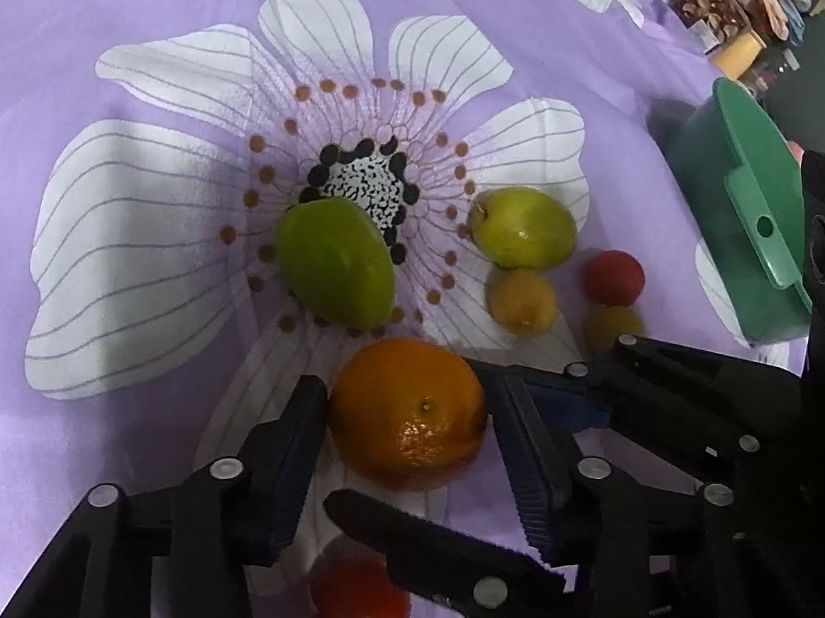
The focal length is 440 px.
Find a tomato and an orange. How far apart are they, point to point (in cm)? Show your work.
Tomato: pixel (359, 602), depth ≈ 9.3 cm
Orange: pixel (409, 413), depth ≈ 10.1 cm
Difference in the image plane ≈ 5.7 cm
Depth difference = 10.1 - 9.3 = 0.8 cm
Straight-line distance = sqrt(difference in the image plane^2 + depth difference^2) = sqrt(5.7^2 + 0.8^2) = 5.8 cm
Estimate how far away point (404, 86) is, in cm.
15.9
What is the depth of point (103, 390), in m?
0.082
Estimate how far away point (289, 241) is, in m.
0.125
